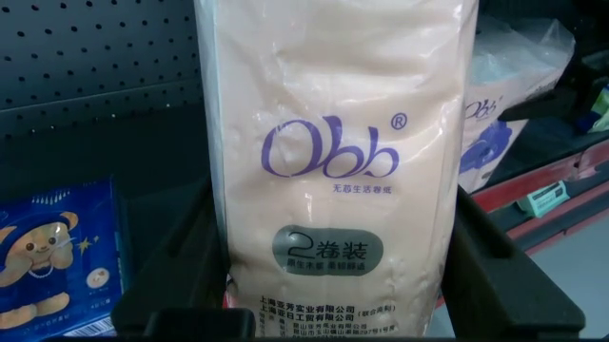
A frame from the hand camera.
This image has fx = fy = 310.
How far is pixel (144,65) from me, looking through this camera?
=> Roughly 43 centimetres
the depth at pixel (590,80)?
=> Roughly 32 centimetres
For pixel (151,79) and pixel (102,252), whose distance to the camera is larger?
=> Pixel (151,79)
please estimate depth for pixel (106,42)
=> Roughly 39 centimetres
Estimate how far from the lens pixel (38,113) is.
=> Roughly 41 centimetres
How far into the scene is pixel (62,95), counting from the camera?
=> Roughly 41 centimetres
